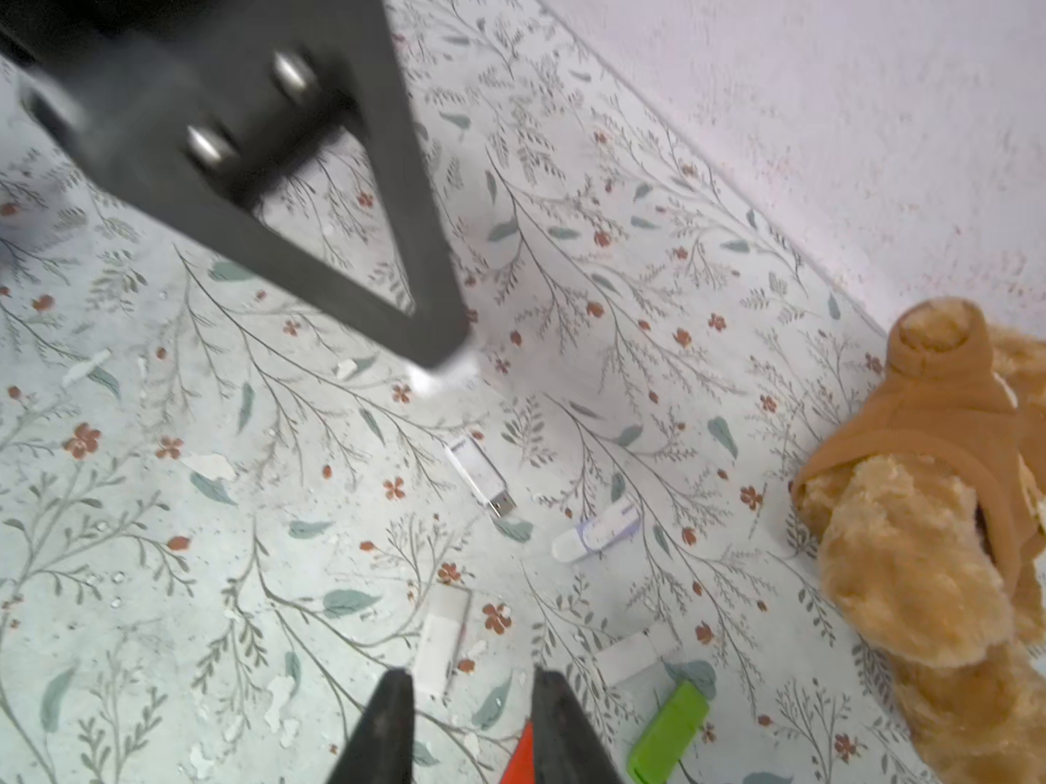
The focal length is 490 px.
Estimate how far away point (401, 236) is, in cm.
10.9
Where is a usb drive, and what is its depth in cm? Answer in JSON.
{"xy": [471, 463], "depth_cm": 31.6}
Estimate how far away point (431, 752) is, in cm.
25.0
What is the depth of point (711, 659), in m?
0.294
